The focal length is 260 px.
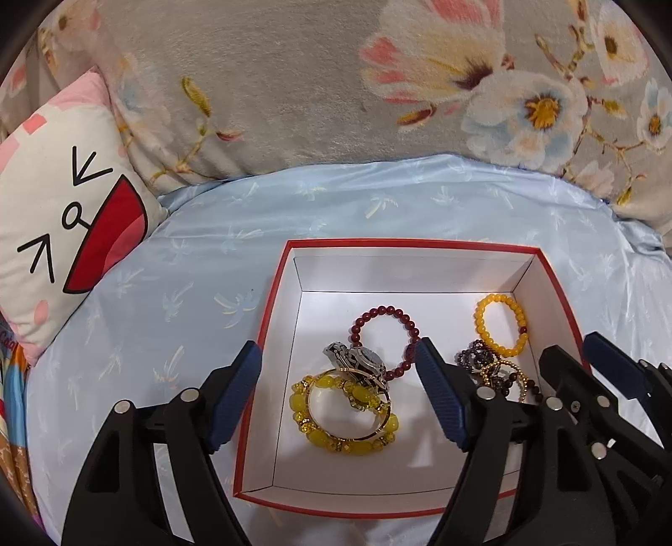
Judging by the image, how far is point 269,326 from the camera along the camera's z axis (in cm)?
15.8

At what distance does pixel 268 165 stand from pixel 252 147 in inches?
1.53

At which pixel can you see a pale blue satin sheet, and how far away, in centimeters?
[377,202], 30.3 centimeters

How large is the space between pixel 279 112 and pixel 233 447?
1.201ft

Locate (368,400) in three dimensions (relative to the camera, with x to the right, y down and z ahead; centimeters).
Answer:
(2.3, 9.0, 16.5)

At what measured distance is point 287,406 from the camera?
0.175 metres

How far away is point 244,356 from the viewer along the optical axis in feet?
0.316

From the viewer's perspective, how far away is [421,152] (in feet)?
1.095

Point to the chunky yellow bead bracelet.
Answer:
[348,436]

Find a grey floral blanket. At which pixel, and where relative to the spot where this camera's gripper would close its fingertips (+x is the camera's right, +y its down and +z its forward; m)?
(273,83), offset (-0.077, -0.267, 0.119)

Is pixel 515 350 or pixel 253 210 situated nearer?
pixel 515 350

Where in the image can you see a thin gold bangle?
[331, 424]

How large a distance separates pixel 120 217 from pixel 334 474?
1.347 ft

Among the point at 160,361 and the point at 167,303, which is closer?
the point at 160,361

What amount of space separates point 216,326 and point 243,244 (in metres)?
0.103

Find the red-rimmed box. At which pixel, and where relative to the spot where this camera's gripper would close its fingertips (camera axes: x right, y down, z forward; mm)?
[269,327], offset (-42, 0, 27)

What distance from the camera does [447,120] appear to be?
281 mm

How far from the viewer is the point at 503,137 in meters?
0.284

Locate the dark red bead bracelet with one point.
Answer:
[380, 311]

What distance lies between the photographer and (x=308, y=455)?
0.492 ft

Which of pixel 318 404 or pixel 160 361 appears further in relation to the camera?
pixel 160 361

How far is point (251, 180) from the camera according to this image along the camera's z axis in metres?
0.349

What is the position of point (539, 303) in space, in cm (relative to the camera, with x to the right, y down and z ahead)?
(18.4, 2.7, 18.0)
